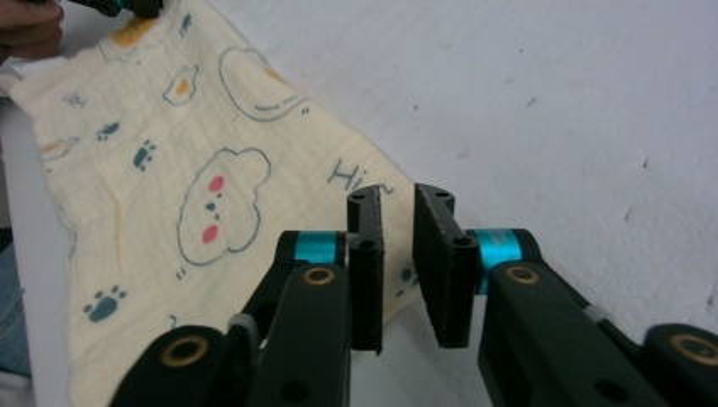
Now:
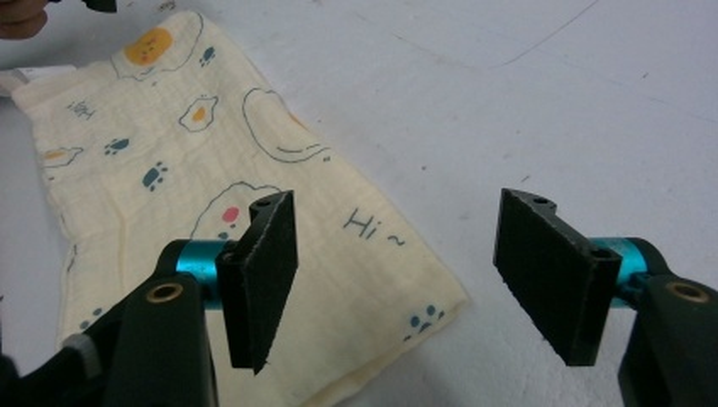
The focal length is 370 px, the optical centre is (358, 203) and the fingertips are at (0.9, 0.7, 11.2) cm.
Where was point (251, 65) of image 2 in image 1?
[230, 26]
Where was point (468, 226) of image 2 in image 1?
[467, 164]
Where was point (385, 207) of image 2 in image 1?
[370, 155]
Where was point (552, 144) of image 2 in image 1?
[563, 59]
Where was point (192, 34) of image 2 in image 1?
[171, 6]
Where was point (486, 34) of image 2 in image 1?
out of view
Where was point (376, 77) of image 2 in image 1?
[359, 16]
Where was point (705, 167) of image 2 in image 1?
out of view
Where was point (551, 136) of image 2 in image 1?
[560, 50]
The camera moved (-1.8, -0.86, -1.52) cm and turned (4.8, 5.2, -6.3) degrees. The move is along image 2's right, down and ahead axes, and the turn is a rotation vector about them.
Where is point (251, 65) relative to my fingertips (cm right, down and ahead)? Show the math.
Match in image 1: (230, 26)
Lens distortion: small
Corrected for the turn = (230, 26) rotated by (-4.8, -5.2, 6.3) degrees = (216, 43)
Parallax in x = 216 − 251 = -35 px
Pixels from centre = 216 − 358 = -142 px
Depth = (focal length × move right − pixels from centre × move ahead) / parallax = (370 × (-1.8) − (-142) × (-1.52)) / (-35) = (-666 − 215.84) / (-35) = -881.84 / (-35) = 25.2 cm
Right of the camera = (x − centre x) × depth / focal length = (251 − 358) × 25.2 / 370 = -7.3 cm
Down from the camera = (y − centre y) × depth / focal length = (65 − 203) × 25.2 / 370 = -9.4 cm
From the fingertips = (right, down, depth) − fingertips = (-7.3, -9.4, 25.2) − (0.9, 0.7, 11.2) = (-8.2, -10.1, 14.0) cm
Is that point where the fingertips would close? no
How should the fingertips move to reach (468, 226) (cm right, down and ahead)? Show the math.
Match in image 1: (467, 164)
Lens distortion: small
Corrected for the turn = (467, 164) rotated by (-4.8, -5.2, 6.3) degrees = (433, 206)
Parallax in x = 433 − 468 = -35 px
Pixels from centre = 433 − 358 = 75 px
Depth = (focal length × move right − pixels from centre × move ahead) / parallax = (370 × (-1.8) − 75 × (-1.52)) / (-35) = (-666 − (-114)) / (-35) = -552 / (-35) = 15.8 cm
Right of the camera = (x − centre x) × depth / focal length = (468 − 358) × 15.8 / 370 = 4.7 cm
Down from the camera = (y − centre y) × depth / focal length = (226 − 203) × 15.8 / 370 = 1.0 cm
From the fingertips = (right, down, depth) − fingertips = (4.7, 1.0, 15.8) − (0.9, 0.7, 11.2) = (3.8, 0.3, 4.6) cm
Is that point where the fingertips would close? no
